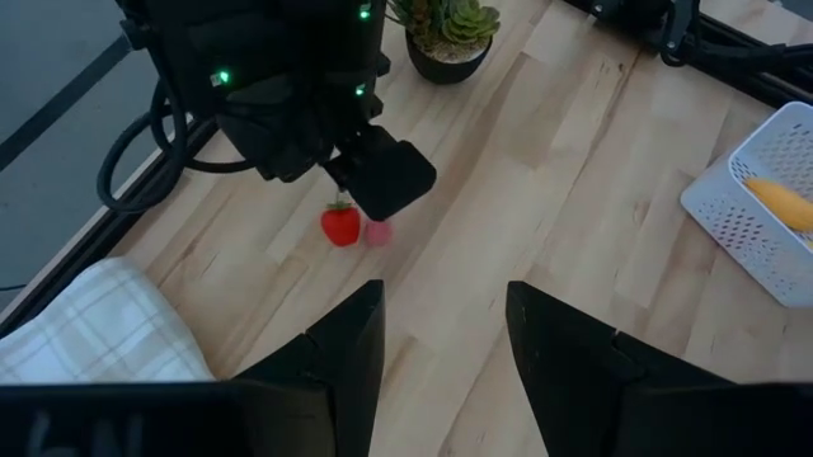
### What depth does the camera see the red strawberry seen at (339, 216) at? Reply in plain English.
Depth: 416 millimetres.

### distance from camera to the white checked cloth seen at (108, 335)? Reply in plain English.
Approximately 342 millimetres.

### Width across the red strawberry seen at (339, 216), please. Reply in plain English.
Just about 38 millimetres.

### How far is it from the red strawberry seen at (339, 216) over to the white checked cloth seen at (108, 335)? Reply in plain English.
About 222 millimetres apart.

